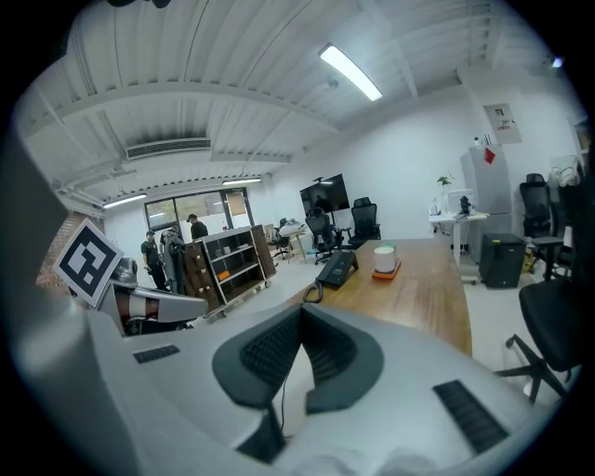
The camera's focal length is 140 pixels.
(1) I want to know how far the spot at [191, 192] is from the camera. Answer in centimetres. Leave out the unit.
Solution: 364.0
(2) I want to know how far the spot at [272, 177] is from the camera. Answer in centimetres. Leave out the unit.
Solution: 455.3
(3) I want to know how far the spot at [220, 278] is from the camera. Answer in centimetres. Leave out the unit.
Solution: 155.7
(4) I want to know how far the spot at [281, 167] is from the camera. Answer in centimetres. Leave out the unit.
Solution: 409.4
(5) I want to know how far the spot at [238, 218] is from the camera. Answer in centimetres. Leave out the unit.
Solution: 452.9
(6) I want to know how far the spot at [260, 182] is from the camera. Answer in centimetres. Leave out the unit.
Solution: 472.4
